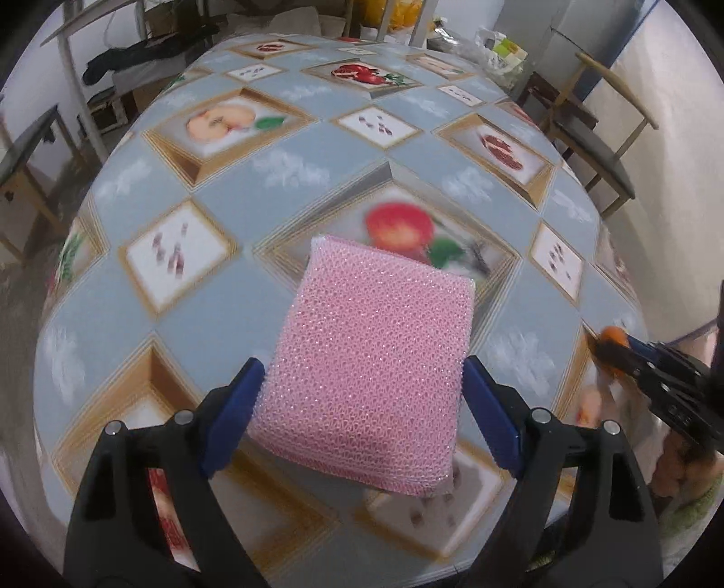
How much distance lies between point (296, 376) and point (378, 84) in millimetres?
345

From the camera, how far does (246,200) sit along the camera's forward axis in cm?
16.6

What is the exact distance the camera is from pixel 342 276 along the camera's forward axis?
0.133 metres

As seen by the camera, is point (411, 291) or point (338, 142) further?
point (338, 142)

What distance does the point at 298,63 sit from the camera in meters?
0.292

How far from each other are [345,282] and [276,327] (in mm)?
42

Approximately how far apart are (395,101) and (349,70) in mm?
106

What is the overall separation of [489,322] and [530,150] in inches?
10.72

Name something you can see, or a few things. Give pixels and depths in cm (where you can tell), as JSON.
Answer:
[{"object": "fruit-print tablecloth", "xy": [317, 181], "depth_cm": 18.4}, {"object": "pink mesh sponge", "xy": [380, 344]}]

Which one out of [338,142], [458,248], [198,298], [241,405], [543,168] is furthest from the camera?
[543,168]

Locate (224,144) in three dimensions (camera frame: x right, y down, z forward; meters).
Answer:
(-0.115, -0.119, 0.188)

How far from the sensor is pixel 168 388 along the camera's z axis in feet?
0.353

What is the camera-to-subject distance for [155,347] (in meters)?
0.114

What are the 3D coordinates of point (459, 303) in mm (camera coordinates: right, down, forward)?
(48, 7, 134)

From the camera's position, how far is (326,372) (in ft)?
0.365

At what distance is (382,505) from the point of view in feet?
0.342

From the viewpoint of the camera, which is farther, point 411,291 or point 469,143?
point 469,143

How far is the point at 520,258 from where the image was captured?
18.9 cm
